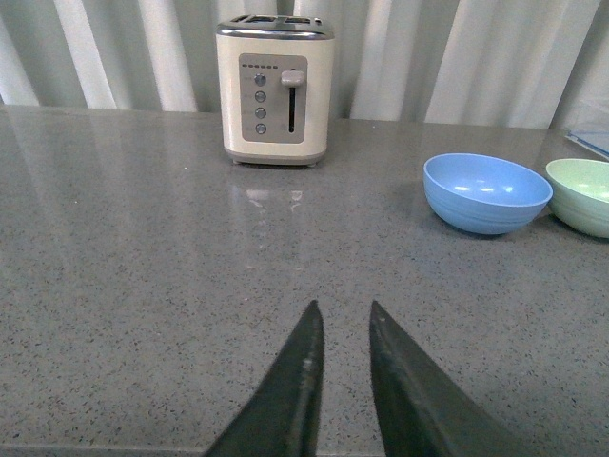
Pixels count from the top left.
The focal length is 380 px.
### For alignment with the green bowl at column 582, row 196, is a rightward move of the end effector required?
Yep.

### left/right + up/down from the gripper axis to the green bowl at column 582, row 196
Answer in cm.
28.2 right, then 9.3 down

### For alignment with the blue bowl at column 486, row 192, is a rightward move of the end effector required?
Yep.

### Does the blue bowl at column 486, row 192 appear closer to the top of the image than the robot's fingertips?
Yep.

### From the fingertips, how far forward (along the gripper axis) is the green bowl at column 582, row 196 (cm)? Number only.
28.1

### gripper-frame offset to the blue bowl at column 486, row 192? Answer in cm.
21.7 right, then 12.0 down, then 35.2 forward

